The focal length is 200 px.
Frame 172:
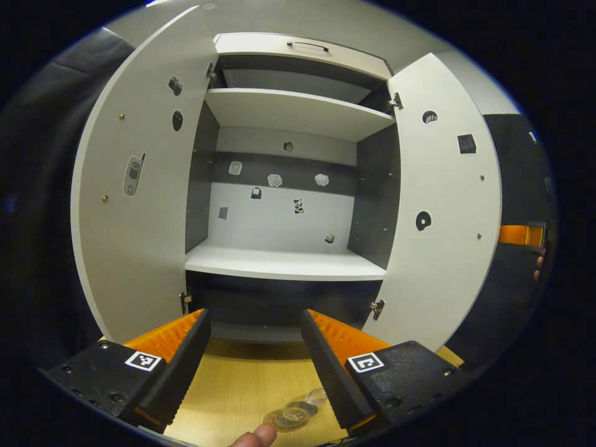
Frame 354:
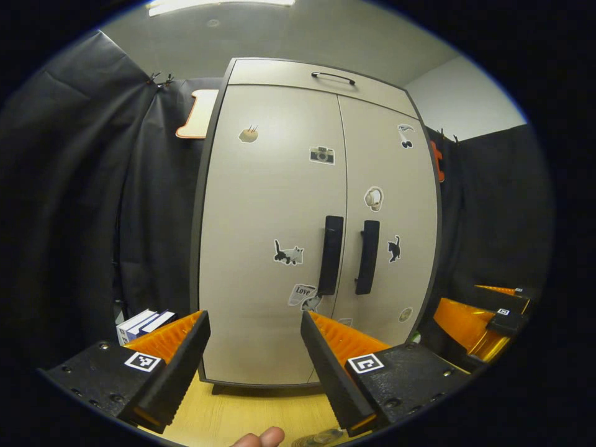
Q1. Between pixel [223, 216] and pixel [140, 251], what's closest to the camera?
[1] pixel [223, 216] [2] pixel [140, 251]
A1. [1] pixel [223, 216]

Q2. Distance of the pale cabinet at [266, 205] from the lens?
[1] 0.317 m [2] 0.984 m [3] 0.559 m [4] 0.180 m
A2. [1] 0.317 m

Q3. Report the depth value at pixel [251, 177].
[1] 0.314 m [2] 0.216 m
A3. [1] 0.314 m

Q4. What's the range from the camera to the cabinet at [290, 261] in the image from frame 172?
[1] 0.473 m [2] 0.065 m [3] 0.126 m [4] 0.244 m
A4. [1] 0.473 m

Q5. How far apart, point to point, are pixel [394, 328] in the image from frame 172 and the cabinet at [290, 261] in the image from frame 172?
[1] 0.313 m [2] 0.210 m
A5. [1] 0.313 m

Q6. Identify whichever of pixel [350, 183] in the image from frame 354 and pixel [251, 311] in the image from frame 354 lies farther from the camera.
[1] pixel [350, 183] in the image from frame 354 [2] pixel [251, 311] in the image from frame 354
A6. [1] pixel [350, 183] in the image from frame 354

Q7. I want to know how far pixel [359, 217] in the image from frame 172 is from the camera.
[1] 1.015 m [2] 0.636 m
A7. [2] 0.636 m

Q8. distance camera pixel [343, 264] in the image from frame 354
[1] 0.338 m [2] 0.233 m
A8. [1] 0.338 m

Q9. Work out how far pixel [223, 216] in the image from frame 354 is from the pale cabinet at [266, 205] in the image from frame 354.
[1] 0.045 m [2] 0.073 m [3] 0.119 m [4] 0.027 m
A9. [2] 0.073 m

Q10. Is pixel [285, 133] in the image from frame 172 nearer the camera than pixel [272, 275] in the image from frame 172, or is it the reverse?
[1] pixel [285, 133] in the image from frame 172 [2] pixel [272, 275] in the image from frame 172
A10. [2] pixel [272, 275] in the image from frame 172

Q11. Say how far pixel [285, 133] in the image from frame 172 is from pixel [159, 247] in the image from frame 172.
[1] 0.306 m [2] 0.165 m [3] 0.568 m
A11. [3] 0.568 m

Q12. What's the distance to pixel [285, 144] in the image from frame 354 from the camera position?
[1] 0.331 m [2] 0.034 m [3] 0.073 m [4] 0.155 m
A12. [1] 0.331 m

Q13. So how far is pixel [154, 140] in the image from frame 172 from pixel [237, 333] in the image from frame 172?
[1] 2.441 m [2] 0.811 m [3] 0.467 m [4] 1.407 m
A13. [3] 0.467 m

